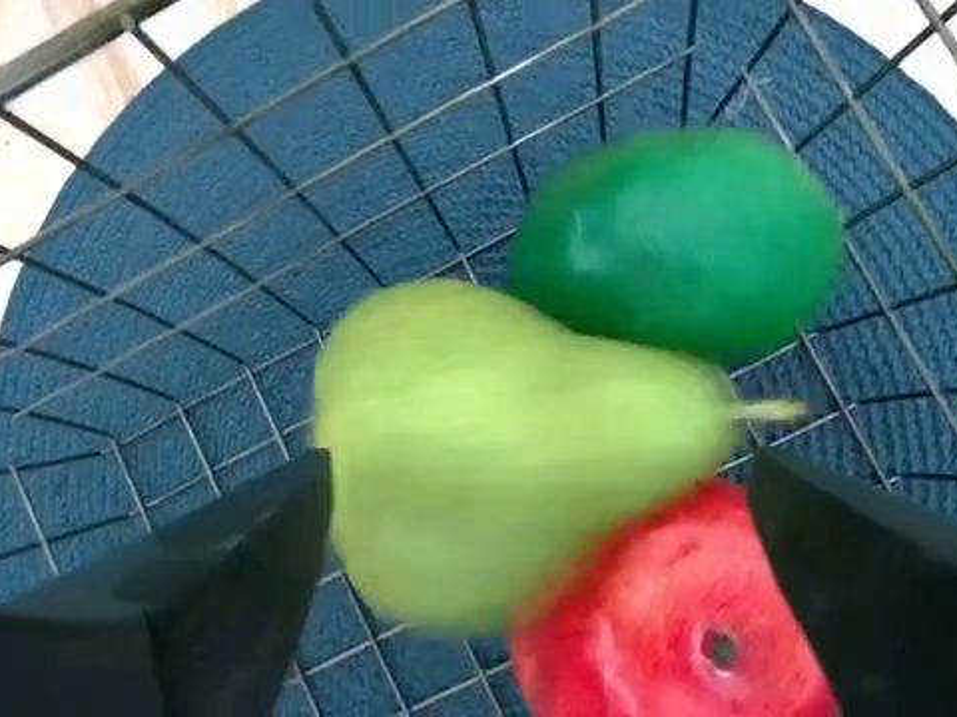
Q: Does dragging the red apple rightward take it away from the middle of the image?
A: Yes.
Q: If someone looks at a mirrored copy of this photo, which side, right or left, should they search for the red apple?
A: Left.
